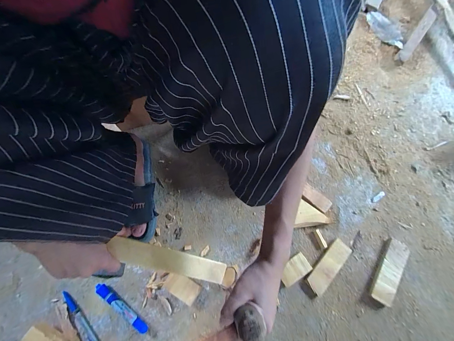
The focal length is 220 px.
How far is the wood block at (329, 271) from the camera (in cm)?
47.9
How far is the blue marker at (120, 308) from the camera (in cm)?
44.4
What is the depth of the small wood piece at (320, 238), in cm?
49.8
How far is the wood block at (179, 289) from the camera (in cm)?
46.1
